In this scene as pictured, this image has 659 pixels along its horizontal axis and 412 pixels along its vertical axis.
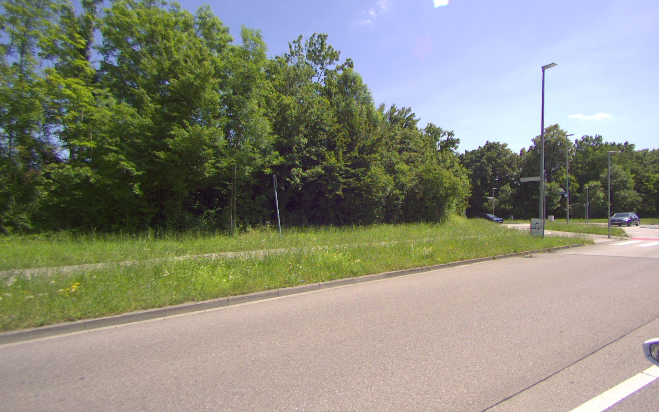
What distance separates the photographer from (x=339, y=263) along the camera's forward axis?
8.59 m

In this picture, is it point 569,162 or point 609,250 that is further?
point 569,162

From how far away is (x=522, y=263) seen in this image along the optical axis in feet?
33.8

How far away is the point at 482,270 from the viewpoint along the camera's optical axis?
902 centimetres

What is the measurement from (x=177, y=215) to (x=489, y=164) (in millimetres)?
73909

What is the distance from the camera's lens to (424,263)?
32.0 ft

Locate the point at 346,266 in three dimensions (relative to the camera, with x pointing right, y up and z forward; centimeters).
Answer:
(34, -136, 822)

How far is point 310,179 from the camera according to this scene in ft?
66.0

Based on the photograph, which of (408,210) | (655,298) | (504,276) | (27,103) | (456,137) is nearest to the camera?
(655,298)

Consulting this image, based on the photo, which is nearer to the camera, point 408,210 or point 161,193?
point 161,193

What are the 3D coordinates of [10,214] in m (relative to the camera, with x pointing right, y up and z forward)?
(-12.71, -0.22, 13.34)

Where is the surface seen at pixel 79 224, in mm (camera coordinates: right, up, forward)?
(-10951, -665, 14622)

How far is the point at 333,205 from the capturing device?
2188cm

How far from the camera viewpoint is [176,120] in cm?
1484

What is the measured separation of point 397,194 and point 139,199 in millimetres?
15623

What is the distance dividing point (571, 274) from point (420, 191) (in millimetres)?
16605

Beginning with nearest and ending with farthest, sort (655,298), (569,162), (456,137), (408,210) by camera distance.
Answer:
(655,298), (408,210), (456,137), (569,162)

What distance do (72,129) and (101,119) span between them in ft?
6.90

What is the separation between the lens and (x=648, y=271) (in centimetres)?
857

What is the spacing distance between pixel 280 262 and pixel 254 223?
1125 cm

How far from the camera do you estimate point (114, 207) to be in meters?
17.1

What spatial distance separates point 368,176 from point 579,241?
37.7 ft

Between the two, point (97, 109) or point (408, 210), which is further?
point (408, 210)
